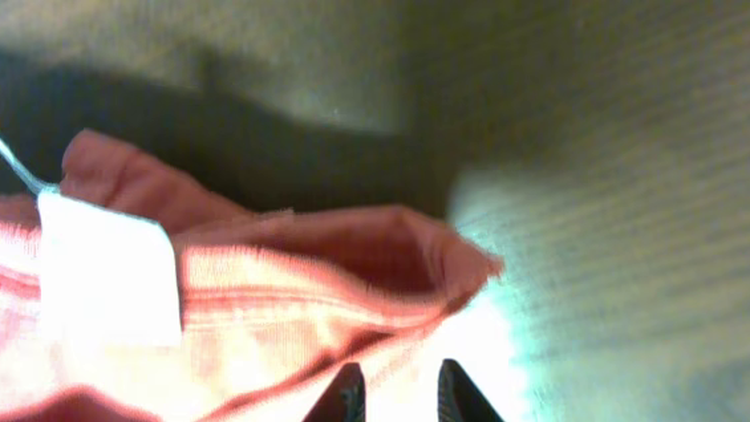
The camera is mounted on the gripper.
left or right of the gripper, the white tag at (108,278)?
Left

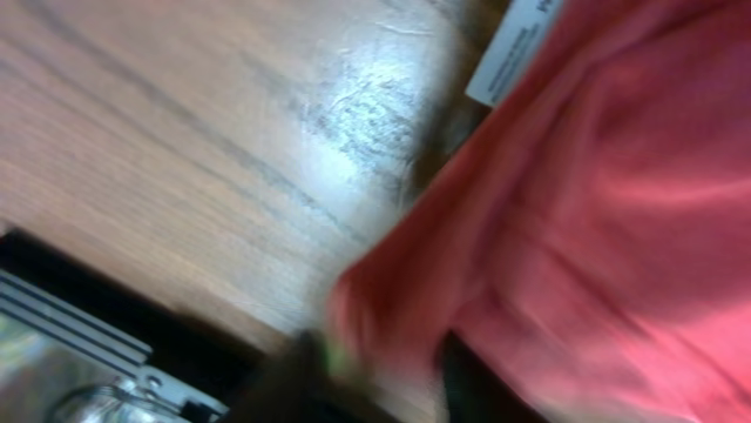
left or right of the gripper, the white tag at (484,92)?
Right

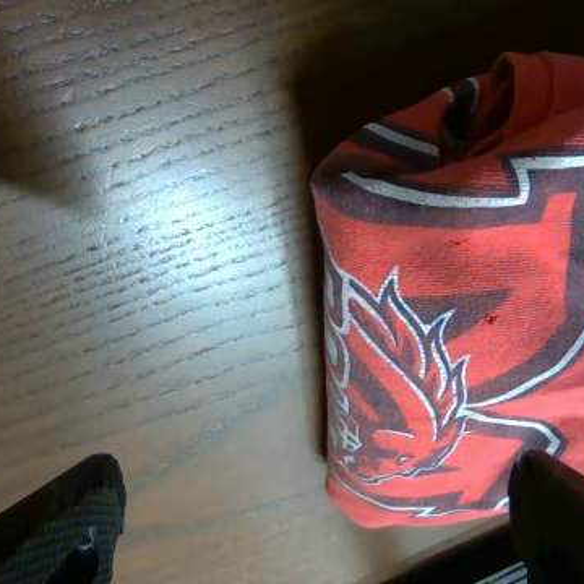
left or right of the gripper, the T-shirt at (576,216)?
Right

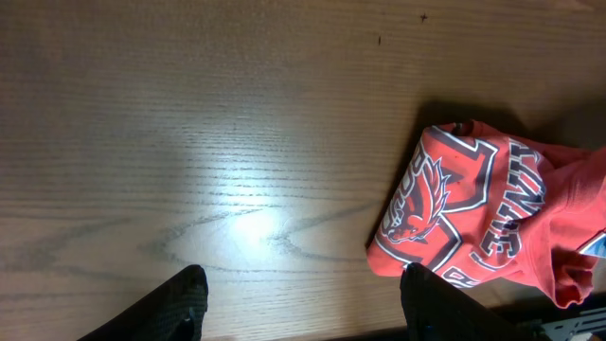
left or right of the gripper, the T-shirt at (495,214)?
Right

